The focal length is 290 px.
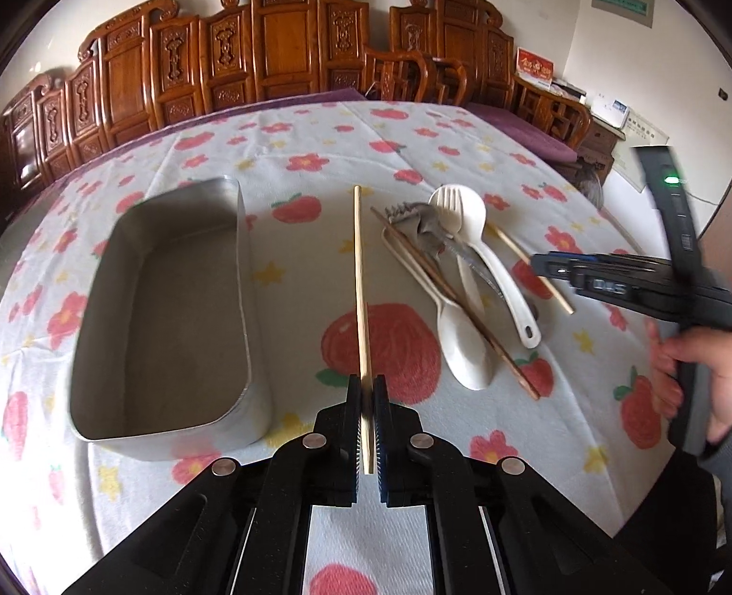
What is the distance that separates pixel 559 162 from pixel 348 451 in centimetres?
125.2

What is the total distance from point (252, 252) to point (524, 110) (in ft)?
5.164

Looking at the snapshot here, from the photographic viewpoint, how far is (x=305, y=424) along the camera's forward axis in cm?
15.6

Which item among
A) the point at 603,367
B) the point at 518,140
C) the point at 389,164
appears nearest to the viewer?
the point at 603,367

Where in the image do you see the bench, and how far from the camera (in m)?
(520, 133), 0.839 m

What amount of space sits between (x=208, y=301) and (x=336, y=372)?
0.376ft

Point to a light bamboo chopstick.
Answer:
[360,282]

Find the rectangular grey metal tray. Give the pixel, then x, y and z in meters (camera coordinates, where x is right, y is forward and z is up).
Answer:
[246,320], at (-0.061, 0.140, -0.011)

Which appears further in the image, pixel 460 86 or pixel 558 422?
pixel 460 86

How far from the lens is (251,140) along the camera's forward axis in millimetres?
398

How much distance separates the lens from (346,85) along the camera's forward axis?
101.7cm

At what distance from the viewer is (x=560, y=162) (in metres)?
0.880

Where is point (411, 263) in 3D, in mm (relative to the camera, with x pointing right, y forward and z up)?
(37, 236, 28)

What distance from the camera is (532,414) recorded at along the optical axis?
0.164 meters

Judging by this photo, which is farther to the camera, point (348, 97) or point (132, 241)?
point (348, 97)

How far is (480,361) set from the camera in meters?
0.174

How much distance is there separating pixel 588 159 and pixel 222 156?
1.674 m

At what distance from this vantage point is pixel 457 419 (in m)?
0.163

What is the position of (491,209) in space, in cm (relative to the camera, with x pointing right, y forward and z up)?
(14.7, 31.0, 10.5)

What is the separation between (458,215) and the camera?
0.273 meters
